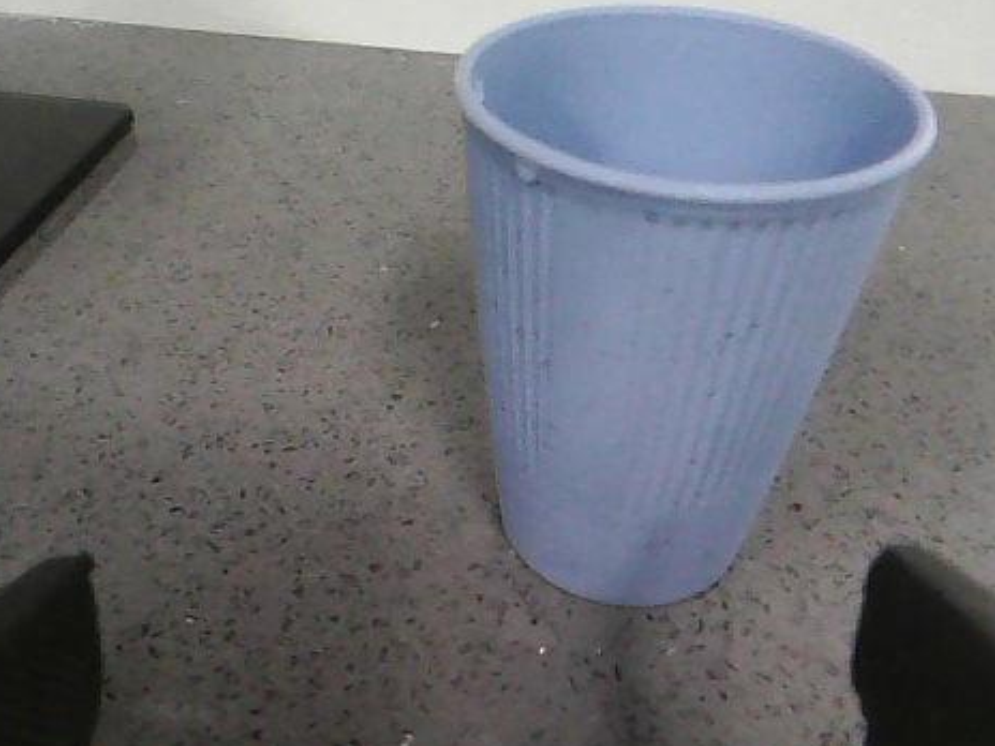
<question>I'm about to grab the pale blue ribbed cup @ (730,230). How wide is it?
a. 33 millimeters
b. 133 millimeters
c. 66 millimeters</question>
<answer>c</answer>
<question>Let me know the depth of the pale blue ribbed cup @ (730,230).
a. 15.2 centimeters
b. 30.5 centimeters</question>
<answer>a</answer>
